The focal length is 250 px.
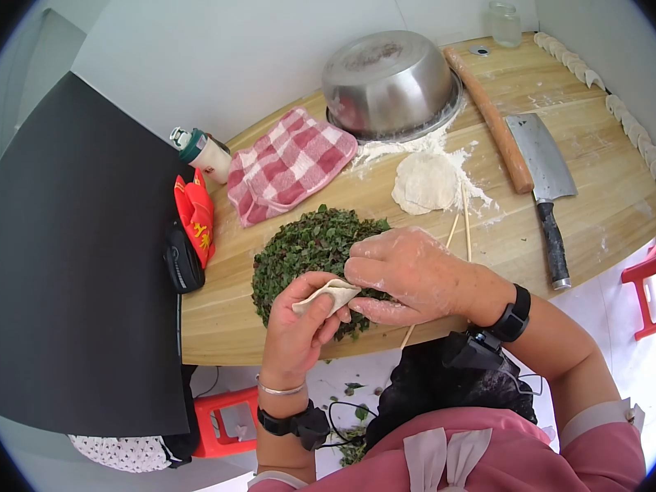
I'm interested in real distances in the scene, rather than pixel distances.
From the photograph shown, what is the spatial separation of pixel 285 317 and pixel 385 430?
343mm

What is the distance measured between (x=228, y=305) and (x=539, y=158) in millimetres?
603

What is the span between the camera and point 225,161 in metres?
0.55

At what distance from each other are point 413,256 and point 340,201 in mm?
231

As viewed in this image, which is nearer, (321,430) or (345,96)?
(321,430)

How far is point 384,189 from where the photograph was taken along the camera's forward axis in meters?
0.38

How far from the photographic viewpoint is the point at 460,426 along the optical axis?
0.27 m

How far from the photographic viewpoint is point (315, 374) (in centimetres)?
108.2

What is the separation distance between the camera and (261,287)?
0.38 meters

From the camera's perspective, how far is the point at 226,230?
0.53 metres

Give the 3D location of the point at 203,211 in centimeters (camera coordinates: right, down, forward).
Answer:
(-24.8, -6.8, 45.9)

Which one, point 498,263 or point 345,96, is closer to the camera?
point 498,263

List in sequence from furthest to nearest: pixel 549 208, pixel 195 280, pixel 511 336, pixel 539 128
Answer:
pixel 195 280
pixel 539 128
pixel 549 208
pixel 511 336

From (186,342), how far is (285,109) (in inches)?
24.78

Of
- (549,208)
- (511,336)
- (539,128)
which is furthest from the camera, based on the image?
(539,128)

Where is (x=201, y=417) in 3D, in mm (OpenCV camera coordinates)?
(-520, 699, 758)

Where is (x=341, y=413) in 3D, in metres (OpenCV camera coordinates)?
(0.058, 0.769, 0.975)

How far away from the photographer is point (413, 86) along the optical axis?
1.174 ft

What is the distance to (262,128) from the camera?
62.2 cm

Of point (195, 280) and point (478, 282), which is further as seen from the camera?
point (195, 280)

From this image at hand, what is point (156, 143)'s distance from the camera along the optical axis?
540 mm

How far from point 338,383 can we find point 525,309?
999 millimetres

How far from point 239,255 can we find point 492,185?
0.46m
